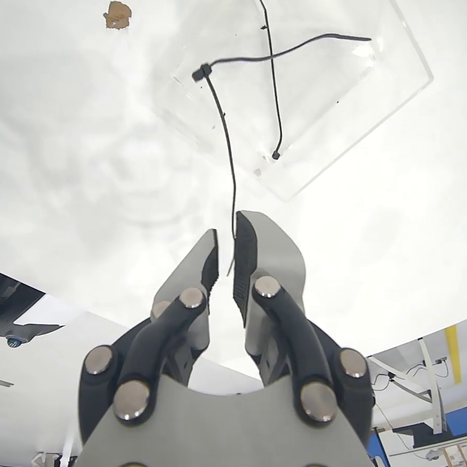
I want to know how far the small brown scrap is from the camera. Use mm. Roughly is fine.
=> 121 mm
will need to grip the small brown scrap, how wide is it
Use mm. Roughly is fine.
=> 13 mm
